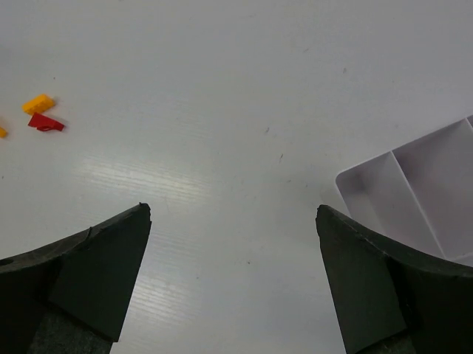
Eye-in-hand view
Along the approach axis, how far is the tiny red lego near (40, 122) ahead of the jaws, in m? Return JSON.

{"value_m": 0.192}

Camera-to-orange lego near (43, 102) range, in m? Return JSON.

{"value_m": 0.358}

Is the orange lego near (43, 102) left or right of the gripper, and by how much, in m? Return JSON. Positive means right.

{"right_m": -0.245}

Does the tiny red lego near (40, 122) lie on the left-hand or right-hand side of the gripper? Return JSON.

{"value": "left"}

